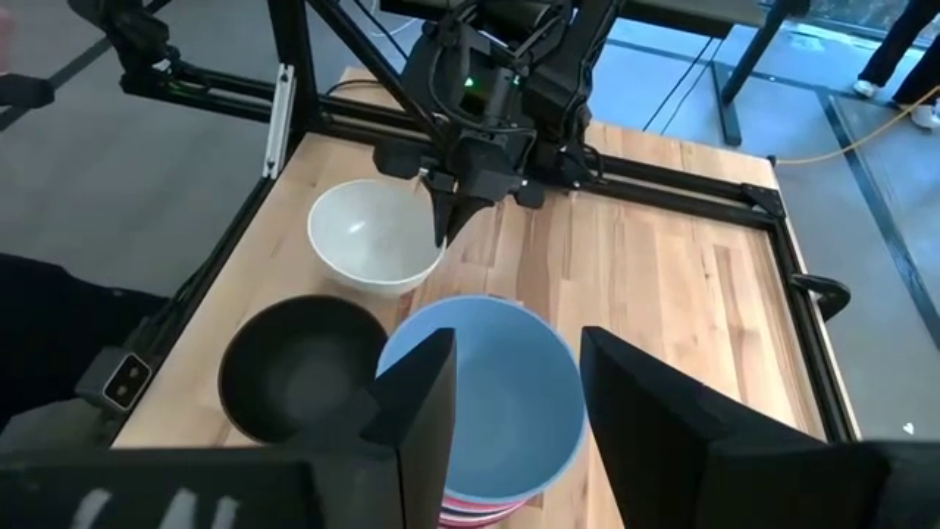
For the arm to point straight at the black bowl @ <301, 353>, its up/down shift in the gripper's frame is 20.0 centimeters down.
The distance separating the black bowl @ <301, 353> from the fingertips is 43.2 centimeters.
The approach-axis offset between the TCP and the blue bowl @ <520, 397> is 21.0 centimeters.
